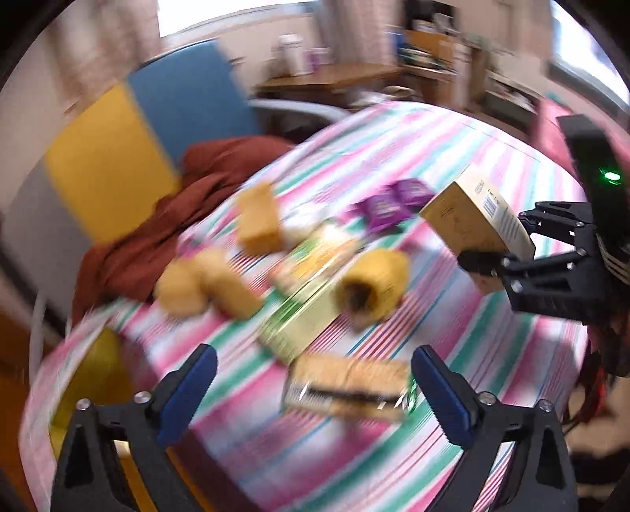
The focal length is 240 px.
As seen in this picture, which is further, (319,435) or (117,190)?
(117,190)

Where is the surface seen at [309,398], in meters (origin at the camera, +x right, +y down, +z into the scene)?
(-0.003, 0.094, 0.170)

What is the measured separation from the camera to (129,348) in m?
0.24

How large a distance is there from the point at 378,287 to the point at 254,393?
141mm

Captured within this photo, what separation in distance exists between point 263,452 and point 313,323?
122 millimetres

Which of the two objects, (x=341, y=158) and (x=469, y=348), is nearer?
(x=469, y=348)

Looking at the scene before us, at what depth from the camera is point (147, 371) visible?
217 millimetres

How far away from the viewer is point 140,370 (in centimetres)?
21.9

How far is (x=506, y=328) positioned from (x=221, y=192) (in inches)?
16.02

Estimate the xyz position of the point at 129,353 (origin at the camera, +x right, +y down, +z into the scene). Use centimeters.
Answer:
(-23.7, 10.0, 23.3)

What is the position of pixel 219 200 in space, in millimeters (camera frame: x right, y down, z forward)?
(-143, -114, 334)

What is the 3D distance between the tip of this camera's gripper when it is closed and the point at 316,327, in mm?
69

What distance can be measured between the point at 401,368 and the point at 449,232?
0.372ft

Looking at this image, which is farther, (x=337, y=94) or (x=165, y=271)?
(x=337, y=94)

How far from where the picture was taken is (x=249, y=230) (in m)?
0.26

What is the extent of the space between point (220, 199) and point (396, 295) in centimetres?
28.7

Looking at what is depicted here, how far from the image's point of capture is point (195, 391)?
0.274 feet

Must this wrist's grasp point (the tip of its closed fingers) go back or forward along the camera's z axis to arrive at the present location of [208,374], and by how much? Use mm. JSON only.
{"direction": "back", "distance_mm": 33}

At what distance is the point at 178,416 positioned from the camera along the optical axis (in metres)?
0.07

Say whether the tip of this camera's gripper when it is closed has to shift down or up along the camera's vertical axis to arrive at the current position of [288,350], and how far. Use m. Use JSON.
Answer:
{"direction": "down", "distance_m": 0.026}

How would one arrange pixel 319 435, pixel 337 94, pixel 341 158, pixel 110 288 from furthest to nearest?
1. pixel 337 94
2. pixel 341 158
3. pixel 110 288
4. pixel 319 435

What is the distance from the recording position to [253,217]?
0.871ft

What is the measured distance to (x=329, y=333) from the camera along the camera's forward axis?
21.7cm

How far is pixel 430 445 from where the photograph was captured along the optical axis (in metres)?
0.14

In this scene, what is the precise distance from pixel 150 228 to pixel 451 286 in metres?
0.41

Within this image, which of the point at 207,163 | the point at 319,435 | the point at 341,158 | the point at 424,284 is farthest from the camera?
the point at 207,163

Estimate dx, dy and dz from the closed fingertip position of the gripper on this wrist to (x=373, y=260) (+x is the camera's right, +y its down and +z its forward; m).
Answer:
(0.046, -0.046, 0.049)
